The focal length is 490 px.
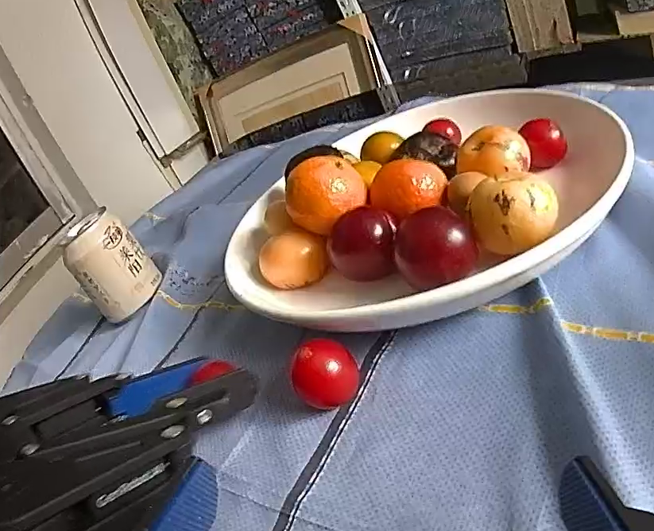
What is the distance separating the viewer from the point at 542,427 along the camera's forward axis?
156mm

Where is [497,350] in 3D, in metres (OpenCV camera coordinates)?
(0.073, 0.035, 0.197)

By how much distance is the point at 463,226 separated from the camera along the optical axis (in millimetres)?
214

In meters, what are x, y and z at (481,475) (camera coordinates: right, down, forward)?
(0.054, 0.073, 0.153)

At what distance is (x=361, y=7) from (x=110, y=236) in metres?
1.225

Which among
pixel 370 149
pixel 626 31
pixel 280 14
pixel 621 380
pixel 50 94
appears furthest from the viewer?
pixel 280 14

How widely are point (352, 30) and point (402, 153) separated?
3.706ft

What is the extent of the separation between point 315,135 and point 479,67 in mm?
903

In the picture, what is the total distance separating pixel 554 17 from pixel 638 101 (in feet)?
3.294

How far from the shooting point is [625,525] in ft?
0.219

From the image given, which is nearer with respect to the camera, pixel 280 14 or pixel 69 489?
pixel 69 489

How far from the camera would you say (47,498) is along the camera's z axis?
11.2 centimetres

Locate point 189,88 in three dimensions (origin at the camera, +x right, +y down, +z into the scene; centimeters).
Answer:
(-50.9, -65.1, 165.7)

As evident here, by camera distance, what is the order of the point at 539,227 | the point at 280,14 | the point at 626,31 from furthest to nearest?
the point at 280,14
the point at 626,31
the point at 539,227

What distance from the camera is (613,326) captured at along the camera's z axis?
0.176 metres

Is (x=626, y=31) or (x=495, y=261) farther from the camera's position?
(x=626, y=31)

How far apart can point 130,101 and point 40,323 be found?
2.515ft

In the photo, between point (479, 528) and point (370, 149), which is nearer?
point (479, 528)

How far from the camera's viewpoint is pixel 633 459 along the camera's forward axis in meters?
0.126

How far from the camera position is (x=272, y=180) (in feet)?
1.753

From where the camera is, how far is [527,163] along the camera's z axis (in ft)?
0.850

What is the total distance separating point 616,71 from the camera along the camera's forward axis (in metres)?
1.075

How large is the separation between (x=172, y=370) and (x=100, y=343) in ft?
0.704
